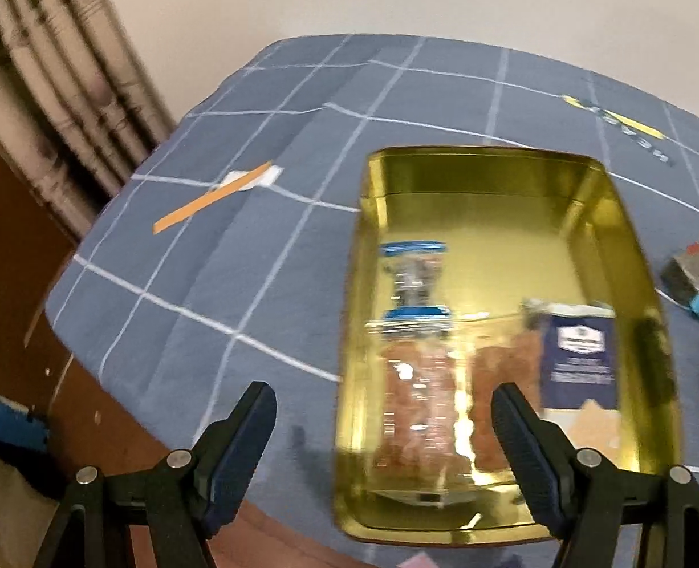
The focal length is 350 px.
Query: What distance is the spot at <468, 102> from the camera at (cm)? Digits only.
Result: 33
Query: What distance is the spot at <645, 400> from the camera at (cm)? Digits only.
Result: 14
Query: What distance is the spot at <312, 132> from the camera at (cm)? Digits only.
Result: 32
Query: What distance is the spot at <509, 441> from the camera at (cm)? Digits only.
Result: 9
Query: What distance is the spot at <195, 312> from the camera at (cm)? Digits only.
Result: 24
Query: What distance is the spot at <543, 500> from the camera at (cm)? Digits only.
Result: 6
